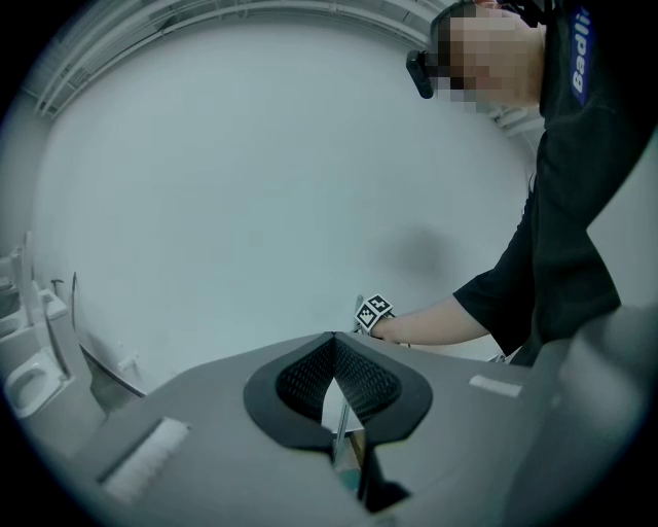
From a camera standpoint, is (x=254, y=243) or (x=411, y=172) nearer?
(x=254, y=243)

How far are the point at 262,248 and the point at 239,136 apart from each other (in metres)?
0.421

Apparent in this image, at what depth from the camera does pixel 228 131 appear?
409 millimetres

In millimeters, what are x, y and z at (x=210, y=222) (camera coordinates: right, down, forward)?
(-410, -113, 438)

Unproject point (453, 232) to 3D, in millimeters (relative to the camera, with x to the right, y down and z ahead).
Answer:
(572, -113, 609)

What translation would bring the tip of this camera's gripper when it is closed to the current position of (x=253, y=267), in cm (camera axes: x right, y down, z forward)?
(-26.8, -1.7, 37.2)

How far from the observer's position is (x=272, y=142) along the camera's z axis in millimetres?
448

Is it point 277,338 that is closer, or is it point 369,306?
point 369,306

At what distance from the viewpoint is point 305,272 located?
515 mm

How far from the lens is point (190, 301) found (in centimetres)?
44.3

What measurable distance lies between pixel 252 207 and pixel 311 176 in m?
0.220

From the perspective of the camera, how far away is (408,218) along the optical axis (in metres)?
0.560

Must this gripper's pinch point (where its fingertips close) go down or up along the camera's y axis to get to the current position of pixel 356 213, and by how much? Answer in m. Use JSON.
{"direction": "up", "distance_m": 0.202}

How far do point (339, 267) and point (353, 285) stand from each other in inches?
3.38

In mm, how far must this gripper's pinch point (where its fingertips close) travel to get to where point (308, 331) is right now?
496

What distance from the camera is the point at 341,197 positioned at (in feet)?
1.672

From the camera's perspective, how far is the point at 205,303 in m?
0.455

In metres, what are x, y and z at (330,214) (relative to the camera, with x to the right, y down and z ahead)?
(-0.004, -0.140, 0.510)

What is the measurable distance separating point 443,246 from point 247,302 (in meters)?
0.828

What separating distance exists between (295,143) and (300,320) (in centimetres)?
62.9

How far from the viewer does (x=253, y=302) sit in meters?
0.492

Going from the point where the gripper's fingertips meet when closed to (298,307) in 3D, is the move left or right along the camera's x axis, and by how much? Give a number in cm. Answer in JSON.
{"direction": "left", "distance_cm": 12.4}

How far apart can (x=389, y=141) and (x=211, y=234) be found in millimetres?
748

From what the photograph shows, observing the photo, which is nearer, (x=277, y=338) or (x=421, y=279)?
(x=277, y=338)

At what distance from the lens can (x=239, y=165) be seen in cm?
43.5
